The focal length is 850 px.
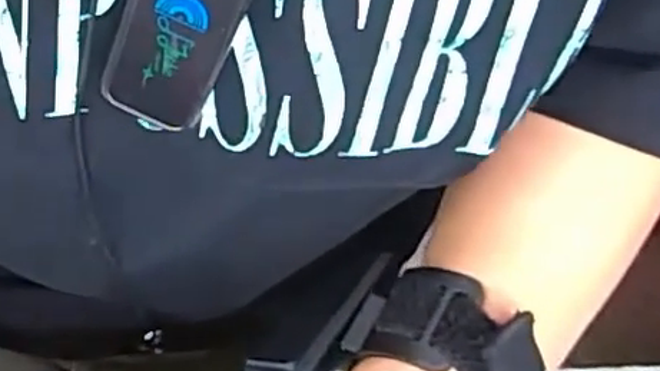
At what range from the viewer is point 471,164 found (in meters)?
0.257

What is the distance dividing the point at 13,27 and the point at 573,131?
0.185 metres

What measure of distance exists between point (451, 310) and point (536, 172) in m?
0.053

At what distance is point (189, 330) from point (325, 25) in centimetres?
29.2

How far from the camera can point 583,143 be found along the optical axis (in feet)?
0.970

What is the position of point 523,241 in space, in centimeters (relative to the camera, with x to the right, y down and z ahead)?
(6.0, 1.7, 28.6)

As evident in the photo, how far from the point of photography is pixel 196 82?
0.677 ft

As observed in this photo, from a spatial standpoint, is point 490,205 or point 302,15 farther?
point 490,205

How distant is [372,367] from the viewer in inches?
10.72

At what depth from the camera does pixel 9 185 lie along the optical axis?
0.805 feet

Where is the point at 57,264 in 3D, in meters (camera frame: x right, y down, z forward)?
(-0.095, 0.028, 0.291)

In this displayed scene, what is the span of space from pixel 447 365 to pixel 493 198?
60 millimetres

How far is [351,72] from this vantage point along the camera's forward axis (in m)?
0.218

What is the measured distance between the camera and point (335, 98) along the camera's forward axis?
22.2 cm

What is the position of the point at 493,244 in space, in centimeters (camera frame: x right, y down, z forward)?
(5.1, 1.8, 28.8)

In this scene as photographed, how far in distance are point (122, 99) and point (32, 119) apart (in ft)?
0.101

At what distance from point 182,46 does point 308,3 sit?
32mm

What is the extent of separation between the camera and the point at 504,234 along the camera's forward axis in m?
0.286

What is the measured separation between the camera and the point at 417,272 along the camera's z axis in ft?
0.954
